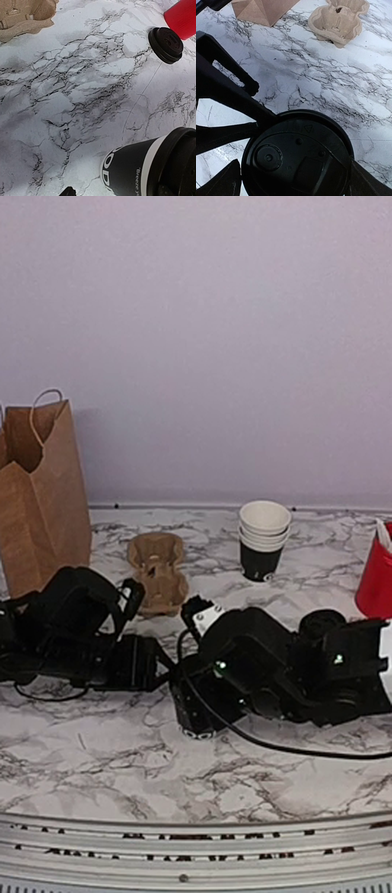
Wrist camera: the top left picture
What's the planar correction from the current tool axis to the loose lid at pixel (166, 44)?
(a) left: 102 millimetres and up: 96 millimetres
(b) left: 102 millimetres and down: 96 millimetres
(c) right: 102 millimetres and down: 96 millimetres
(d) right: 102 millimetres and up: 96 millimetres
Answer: (d) right: 102 millimetres and up: 96 millimetres
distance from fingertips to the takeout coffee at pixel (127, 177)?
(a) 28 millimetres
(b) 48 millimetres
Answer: (a) 28 millimetres
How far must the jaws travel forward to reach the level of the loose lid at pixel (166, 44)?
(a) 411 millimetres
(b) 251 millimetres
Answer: (b) 251 millimetres
